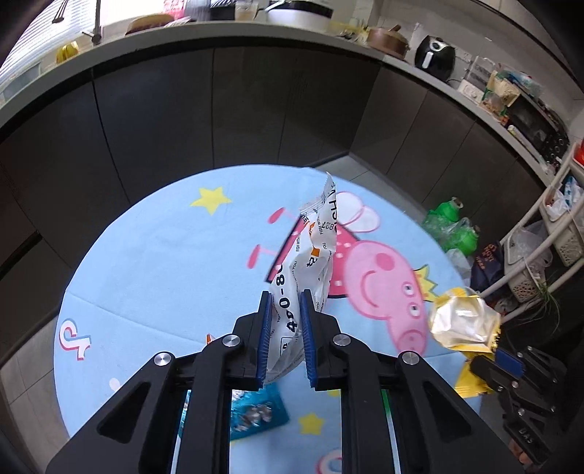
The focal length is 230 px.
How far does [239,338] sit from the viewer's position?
74mm

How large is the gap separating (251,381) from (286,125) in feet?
3.252

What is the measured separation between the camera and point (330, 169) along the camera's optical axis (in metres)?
1.352

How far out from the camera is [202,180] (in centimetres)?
29.9

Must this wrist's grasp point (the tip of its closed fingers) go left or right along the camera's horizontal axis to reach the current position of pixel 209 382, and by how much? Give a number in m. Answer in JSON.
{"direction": "left", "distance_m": 0.022}

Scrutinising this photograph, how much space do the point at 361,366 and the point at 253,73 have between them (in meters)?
0.804

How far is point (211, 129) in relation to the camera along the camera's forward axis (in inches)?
25.57

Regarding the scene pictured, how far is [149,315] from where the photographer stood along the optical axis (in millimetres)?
186

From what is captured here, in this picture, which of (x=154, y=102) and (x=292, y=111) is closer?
(x=154, y=102)

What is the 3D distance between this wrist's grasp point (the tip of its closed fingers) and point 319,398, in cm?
11.7

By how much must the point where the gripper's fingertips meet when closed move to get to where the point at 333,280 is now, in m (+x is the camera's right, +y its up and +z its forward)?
(0.053, -0.005, 0.113)

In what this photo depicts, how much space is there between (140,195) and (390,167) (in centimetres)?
138.9

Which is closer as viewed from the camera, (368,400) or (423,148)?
(368,400)

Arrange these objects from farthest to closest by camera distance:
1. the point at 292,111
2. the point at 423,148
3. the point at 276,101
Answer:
1. the point at 423,148
2. the point at 292,111
3. the point at 276,101

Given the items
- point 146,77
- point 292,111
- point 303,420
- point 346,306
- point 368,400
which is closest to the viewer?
point 368,400

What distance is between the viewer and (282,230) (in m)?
0.272

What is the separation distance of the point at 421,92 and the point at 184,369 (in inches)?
55.92

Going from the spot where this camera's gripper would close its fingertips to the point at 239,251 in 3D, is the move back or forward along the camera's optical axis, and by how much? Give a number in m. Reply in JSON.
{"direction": "forward", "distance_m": 0.115}

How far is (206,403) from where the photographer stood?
45mm

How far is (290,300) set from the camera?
4.46 inches

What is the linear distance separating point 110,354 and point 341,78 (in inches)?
48.26

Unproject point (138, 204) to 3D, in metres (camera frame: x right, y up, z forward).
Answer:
(-0.206, 0.057, 0.259)

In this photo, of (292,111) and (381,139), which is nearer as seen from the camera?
(292,111)

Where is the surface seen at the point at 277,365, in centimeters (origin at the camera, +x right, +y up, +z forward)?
(-0.5, -6.3, 10.6)

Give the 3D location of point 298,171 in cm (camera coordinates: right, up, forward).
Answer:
(1.9, 11.6, 34.2)

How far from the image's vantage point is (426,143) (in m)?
1.014

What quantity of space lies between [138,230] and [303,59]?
0.839 meters
